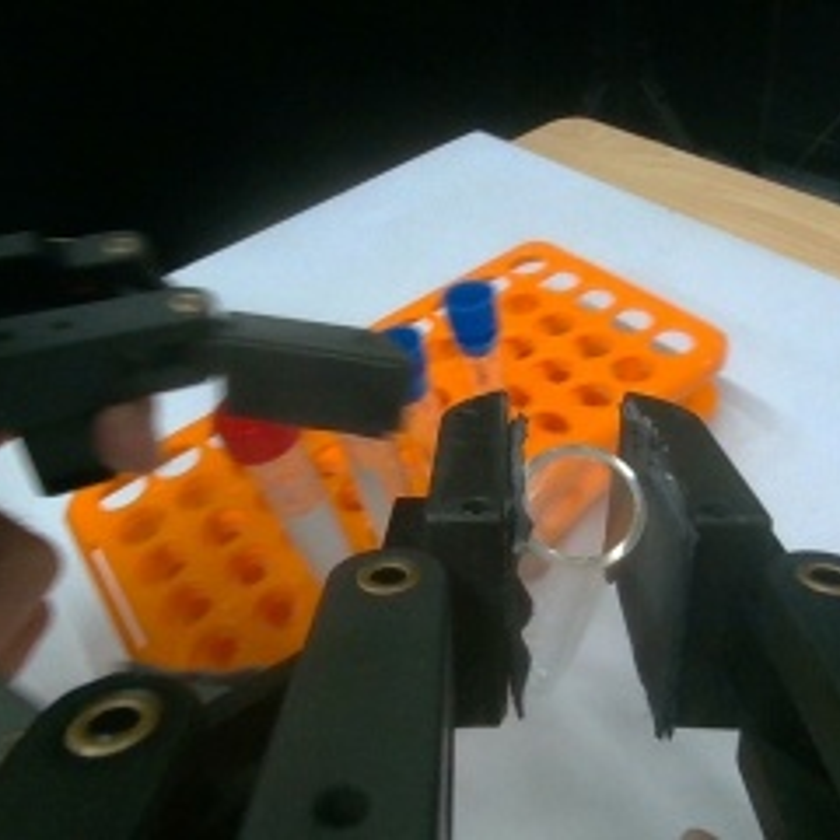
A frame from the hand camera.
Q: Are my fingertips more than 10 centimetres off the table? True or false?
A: true
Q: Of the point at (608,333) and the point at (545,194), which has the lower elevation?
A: It's the point at (545,194).
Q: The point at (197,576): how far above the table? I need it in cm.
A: Its height is 4.9 centimetres.
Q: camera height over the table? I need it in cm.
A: It's 24.6 centimetres up.
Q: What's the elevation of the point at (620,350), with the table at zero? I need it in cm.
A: Its height is 4.8 centimetres.
